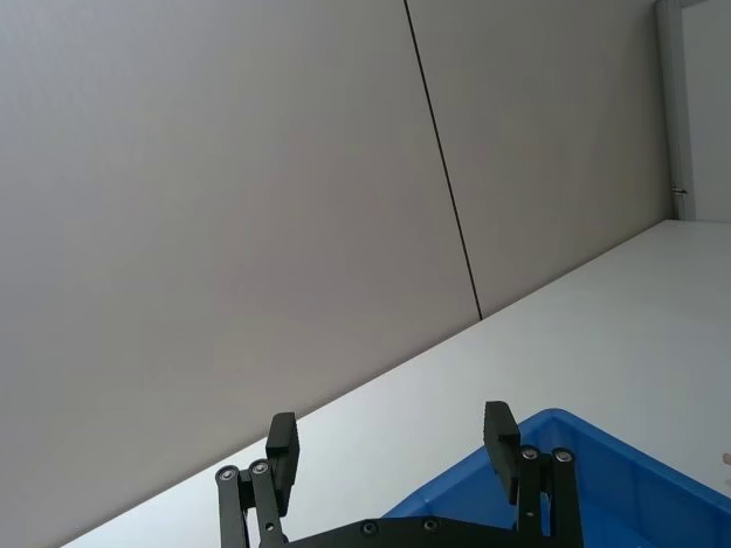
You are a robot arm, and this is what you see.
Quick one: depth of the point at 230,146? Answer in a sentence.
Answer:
The point at 230,146 has a depth from the camera of 47.7 cm.
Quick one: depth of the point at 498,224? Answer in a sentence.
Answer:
The point at 498,224 has a depth from the camera of 65.1 cm.
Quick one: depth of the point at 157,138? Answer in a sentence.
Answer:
The point at 157,138 has a depth from the camera of 44.5 cm.
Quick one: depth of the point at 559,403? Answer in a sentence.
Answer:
The point at 559,403 has a depth from the camera of 45.2 cm.
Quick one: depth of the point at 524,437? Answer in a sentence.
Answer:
The point at 524,437 has a depth from the camera of 32.3 cm.
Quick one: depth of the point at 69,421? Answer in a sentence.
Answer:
The point at 69,421 has a depth from the camera of 44.3 cm.
